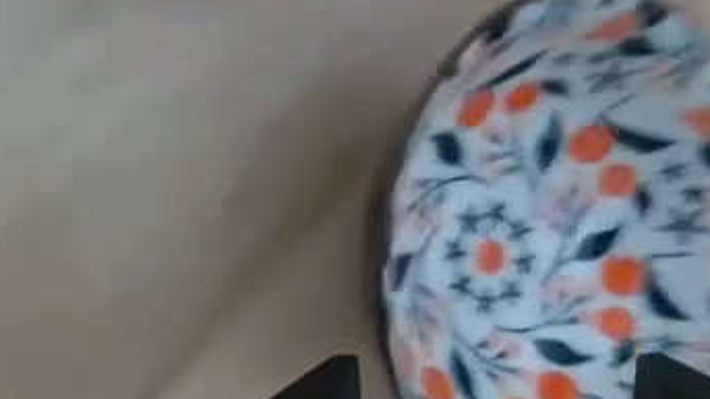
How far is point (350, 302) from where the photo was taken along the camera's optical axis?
0.571 ft

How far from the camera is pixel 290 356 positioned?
0.167 m

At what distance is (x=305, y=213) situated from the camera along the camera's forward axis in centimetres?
16.8

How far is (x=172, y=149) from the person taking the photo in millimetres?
155

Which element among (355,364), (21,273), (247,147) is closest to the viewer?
(355,364)

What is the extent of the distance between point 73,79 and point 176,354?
0.202 feet

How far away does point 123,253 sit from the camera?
0.492 feet

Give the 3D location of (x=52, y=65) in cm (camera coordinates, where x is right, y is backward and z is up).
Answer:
(-5.9, -14.5, 2.6)

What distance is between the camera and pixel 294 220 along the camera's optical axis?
16.7cm

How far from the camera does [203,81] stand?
158mm

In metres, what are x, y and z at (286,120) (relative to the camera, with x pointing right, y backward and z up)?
(-0.016, -0.166, 0.018)

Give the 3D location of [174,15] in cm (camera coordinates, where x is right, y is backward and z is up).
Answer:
(-3.8, -15.5, 3.9)

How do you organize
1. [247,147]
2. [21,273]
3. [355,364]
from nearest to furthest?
[355,364]
[21,273]
[247,147]

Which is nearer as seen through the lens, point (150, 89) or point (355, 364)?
point (355, 364)

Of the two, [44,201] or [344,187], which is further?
[344,187]

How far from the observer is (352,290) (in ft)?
0.570

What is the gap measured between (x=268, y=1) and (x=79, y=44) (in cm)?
4.2

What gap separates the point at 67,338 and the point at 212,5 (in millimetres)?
78

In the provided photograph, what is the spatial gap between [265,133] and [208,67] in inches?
0.75

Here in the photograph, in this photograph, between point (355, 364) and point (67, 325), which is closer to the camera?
point (355, 364)

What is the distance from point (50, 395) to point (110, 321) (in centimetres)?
1.9

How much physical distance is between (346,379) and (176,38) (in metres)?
0.093

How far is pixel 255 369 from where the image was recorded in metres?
0.163
